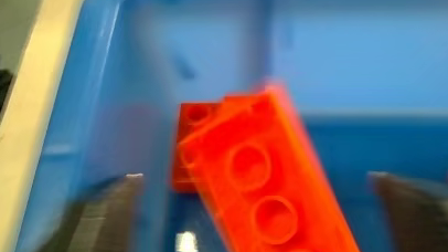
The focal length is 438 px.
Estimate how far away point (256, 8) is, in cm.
11.8
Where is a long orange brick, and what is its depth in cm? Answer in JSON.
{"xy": [283, 227], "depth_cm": 11.4}
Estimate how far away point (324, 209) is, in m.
0.113
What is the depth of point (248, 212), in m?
0.117
